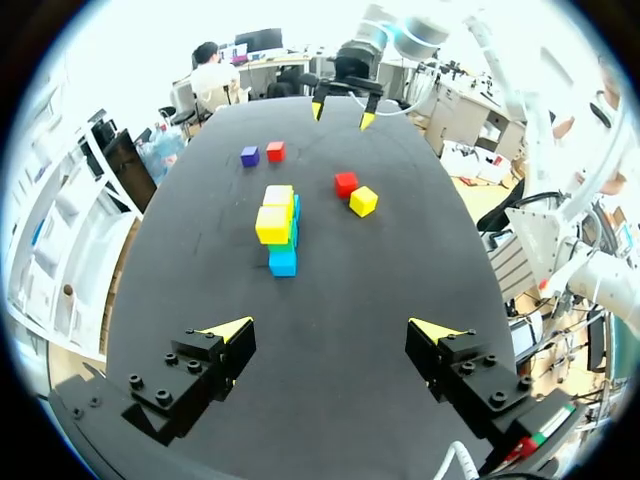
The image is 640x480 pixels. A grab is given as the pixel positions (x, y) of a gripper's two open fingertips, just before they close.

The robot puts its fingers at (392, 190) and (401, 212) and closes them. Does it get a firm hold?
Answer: No

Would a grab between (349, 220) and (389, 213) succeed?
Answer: No

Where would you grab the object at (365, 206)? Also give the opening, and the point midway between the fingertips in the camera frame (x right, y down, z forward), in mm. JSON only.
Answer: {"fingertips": [[345, 200], [379, 209]], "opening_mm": 59, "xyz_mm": [54, -66, 338]}

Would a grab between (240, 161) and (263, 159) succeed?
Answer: Yes

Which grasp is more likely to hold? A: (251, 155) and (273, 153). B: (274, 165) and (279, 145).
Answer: B

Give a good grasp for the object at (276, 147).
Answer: [[264, 155], [288, 154]]

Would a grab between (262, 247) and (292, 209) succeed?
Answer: No

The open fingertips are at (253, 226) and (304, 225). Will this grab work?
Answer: Yes

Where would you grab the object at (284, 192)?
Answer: [[252, 247], [305, 205]]

